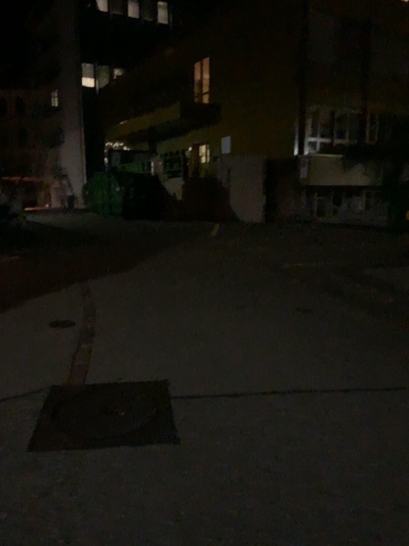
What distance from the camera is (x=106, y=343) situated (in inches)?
163

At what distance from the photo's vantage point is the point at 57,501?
2.11m

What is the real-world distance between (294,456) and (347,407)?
77 centimetres

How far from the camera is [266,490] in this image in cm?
223

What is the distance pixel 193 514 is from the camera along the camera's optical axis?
2.04m

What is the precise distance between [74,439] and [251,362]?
5.56 feet

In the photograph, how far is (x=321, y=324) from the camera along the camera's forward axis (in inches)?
187

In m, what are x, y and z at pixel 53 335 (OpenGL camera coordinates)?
(-1.42, -0.64, -4.29)

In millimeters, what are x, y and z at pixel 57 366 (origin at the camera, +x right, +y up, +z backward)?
(-1173, -801, -3664)

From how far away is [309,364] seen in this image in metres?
3.84

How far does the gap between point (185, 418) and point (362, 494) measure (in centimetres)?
113

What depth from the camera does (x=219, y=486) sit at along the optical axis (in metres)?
2.25

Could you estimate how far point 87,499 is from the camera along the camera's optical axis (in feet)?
6.99

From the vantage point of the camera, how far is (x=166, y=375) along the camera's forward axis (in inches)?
140

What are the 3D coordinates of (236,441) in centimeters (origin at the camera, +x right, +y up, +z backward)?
(19, -101, -265)

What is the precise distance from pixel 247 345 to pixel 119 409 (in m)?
1.57
